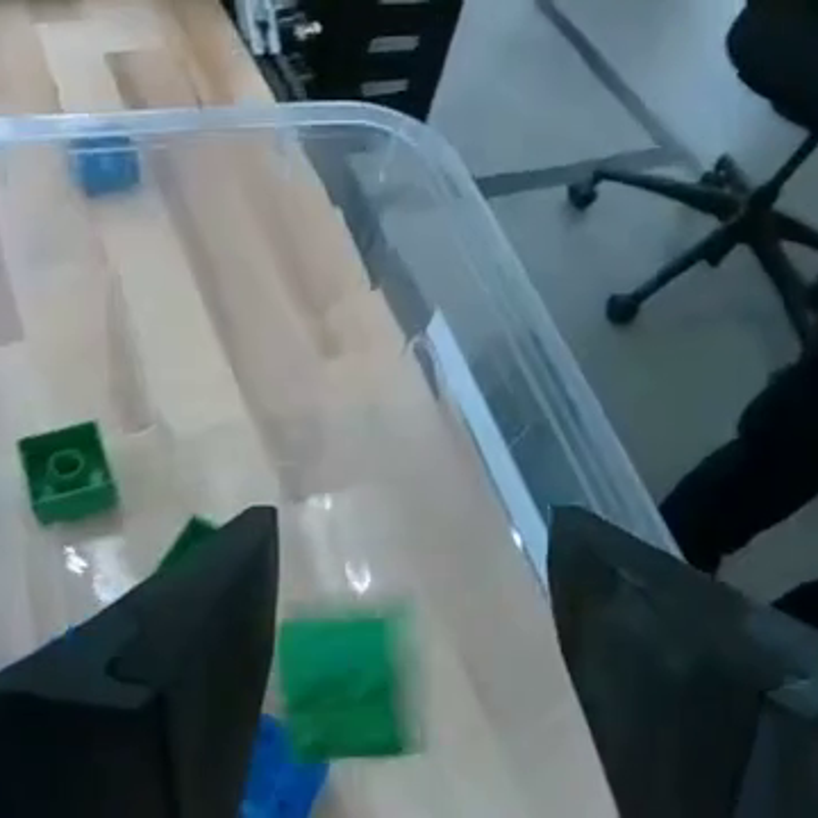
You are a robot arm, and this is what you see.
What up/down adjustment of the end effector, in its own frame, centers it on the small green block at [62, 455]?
6.0cm down

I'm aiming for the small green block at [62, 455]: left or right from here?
left

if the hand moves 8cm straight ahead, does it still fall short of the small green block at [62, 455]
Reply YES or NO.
YES

